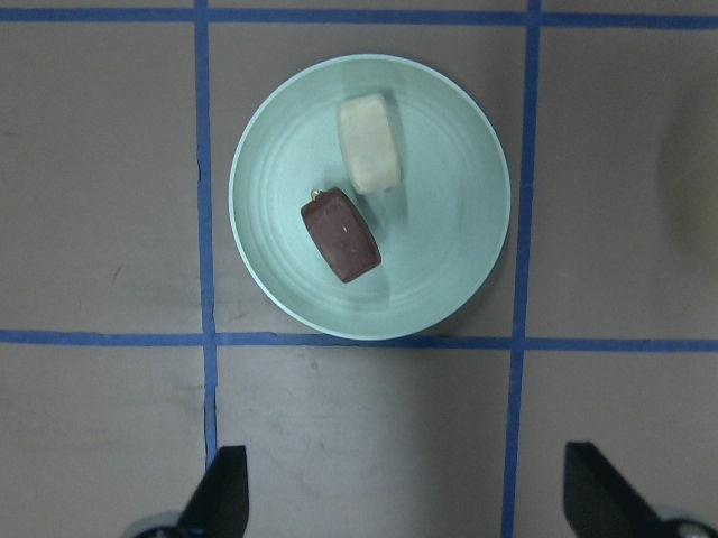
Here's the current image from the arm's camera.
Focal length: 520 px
| depth reading for the spot at pixel (671,80) | 38.3 cm |
| depth at the spot at pixel (548,312) | 40.7 cm |
| distance from the spot at pixel (680,80) to the spot at pixel (671,80) | 0.7 cm |
| distance from camera to the spot at pixel (528,281) | 40.4 cm |
